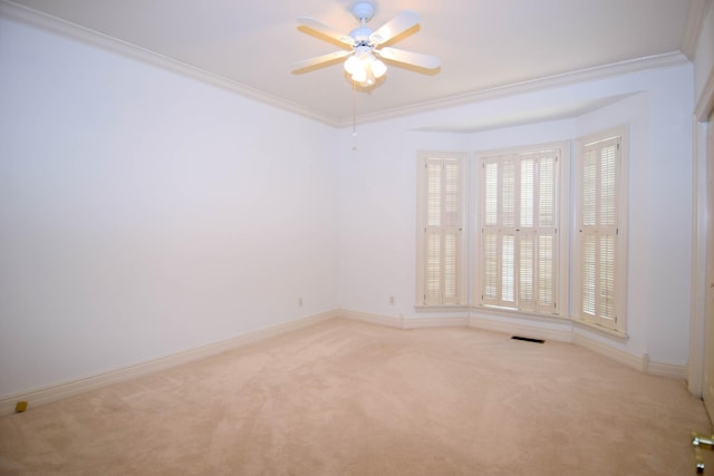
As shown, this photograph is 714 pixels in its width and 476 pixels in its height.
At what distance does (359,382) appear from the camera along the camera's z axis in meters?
3.12

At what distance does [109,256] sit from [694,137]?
15.7ft

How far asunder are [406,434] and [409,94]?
3403 millimetres

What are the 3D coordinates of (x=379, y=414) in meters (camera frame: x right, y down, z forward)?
(0.16, 1.22, 2.61)

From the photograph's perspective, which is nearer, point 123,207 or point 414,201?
point 123,207

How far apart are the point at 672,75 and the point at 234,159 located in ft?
13.5

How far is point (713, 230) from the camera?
2.61m

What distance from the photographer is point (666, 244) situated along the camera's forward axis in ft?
10.6

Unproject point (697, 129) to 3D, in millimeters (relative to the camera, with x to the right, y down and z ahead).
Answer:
(2662, -845, 2943)

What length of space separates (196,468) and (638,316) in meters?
3.74

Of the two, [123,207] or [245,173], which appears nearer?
[123,207]

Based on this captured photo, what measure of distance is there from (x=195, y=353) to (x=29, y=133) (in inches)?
87.6

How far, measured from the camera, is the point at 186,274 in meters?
3.58

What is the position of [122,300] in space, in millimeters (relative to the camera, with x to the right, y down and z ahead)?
(-1944, 517, 3119)

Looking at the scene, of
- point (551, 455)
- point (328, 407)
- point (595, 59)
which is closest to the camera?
point (551, 455)

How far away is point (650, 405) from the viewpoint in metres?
2.73

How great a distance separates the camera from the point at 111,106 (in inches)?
120

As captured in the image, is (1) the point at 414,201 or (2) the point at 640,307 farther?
(1) the point at 414,201

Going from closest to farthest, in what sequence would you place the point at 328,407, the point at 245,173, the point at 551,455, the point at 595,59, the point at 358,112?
the point at 551,455 → the point at 328,407 → the point at 595,59 → the point at 245,173 → the point at 358,112

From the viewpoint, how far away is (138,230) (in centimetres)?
321

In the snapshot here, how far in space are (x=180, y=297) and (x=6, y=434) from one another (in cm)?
146

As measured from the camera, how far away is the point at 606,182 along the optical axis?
3.79 metres

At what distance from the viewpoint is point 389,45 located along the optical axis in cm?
310
